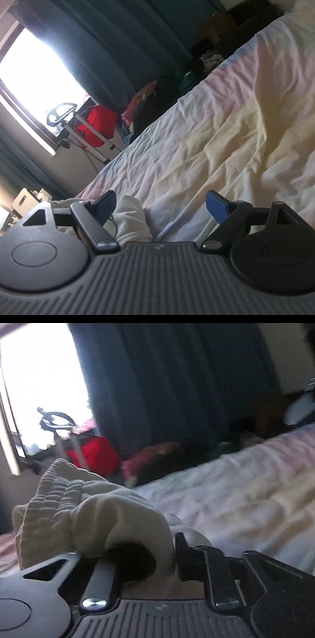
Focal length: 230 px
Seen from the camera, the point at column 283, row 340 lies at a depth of 1.28 metres.
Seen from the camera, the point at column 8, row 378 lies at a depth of 1.52 metres.
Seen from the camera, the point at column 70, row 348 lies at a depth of 1.52 metres.
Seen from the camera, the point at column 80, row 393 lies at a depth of 1.61 metres.
